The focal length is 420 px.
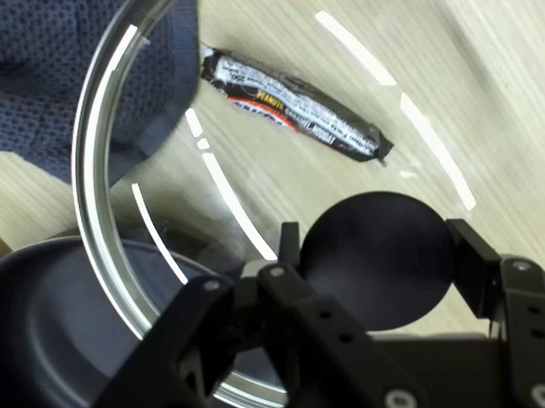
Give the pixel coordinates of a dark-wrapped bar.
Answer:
(299,107)

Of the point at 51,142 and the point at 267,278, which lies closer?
the point at 267,278

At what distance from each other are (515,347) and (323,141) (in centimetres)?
20.5

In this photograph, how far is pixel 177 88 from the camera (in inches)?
11.32

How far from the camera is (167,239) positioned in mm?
326

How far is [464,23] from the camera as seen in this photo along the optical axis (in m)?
0.262

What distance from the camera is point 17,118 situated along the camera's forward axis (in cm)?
25.8

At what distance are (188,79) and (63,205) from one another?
0.151 meters

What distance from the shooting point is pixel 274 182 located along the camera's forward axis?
317mm

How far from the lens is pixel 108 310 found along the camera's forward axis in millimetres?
376

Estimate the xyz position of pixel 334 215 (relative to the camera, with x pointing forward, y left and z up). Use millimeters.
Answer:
(147, -22, -4)

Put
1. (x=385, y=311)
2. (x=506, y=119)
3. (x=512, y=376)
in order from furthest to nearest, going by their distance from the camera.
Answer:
1. (x=506, y=119)
2. (x=385, y=311)
3. (x=512, y=376)

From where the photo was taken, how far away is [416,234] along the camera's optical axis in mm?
145

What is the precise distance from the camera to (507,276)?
0.117m

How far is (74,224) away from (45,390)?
178 millimetres

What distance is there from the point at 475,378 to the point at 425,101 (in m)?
0.235

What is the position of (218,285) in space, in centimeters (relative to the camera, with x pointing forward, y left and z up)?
(11.7, 1.5, -2.3)

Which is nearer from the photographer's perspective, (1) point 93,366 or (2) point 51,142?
(2) point 51,142
